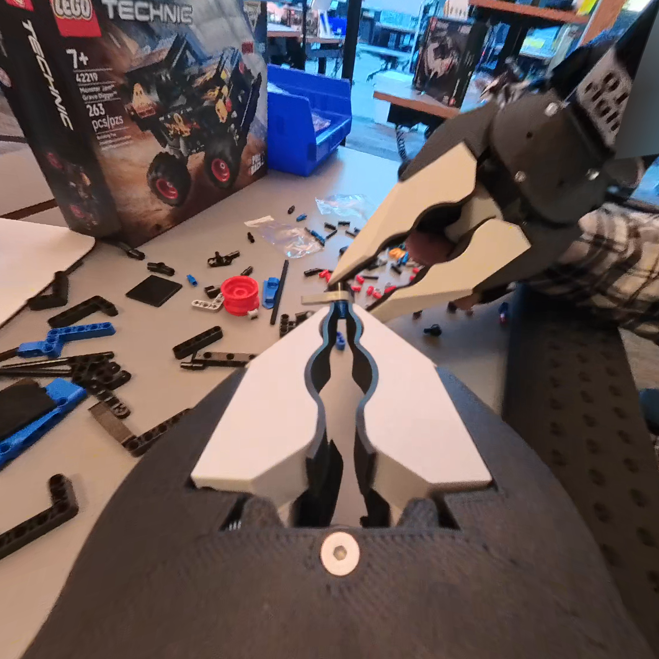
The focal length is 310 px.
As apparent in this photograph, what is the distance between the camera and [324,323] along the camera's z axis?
118 mm

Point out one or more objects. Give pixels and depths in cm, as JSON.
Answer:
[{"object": "counter", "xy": [142, 342], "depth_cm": 24.2}]

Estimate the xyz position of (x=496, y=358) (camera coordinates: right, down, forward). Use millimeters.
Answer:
(148, 26, 264)

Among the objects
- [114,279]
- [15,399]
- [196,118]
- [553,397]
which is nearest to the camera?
[15,399]

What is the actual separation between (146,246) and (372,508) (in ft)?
1.06

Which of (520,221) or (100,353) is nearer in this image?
(520,221)

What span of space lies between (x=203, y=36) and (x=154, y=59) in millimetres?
64

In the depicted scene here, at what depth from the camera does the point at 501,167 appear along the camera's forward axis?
6.40 inches

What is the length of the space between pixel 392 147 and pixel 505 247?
332.6 cm

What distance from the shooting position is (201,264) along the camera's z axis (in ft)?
1.04

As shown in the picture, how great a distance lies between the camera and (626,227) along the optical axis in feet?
0.77

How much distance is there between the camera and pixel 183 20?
282 mm

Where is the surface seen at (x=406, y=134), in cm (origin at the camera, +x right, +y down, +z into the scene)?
(71.0, -175.7, 283.0)

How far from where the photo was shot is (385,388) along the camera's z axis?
8.6 centimetres

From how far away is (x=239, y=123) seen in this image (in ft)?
1.29

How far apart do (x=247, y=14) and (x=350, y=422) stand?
429 millimetres

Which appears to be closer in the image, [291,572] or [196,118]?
[291,572]

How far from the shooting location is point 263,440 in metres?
0.07
